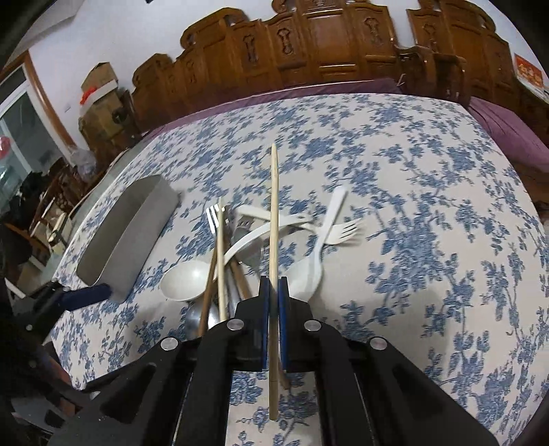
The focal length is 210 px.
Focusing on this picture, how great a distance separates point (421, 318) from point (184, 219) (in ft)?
1.02

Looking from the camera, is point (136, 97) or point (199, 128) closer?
point (199, 128)

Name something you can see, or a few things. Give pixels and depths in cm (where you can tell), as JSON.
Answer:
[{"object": "pale bamboo chopstick", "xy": [273, 213]}, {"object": "floral tablecloth", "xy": [429, 240], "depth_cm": 16.2}]

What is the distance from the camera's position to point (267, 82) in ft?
3.30

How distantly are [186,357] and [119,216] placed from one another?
368 mm

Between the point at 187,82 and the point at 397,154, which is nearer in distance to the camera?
the point at 397,154

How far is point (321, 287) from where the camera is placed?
173 millimetres

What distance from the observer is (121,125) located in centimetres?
134.6

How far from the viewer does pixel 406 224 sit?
181 millimetres

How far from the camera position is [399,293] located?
14.6 centimetres

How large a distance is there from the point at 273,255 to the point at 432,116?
0.44m

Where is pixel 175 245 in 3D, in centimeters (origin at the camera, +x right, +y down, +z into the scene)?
(-13.0, 1.9, 26.2)

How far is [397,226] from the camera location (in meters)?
0.18

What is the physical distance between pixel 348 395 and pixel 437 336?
13.2 centimetres

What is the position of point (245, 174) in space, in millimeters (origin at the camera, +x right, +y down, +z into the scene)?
(-42, -86, 311)

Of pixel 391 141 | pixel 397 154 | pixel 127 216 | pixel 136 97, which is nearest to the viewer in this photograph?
pixel 397 154

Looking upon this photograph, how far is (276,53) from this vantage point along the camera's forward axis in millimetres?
869

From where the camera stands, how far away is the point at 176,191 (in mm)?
352
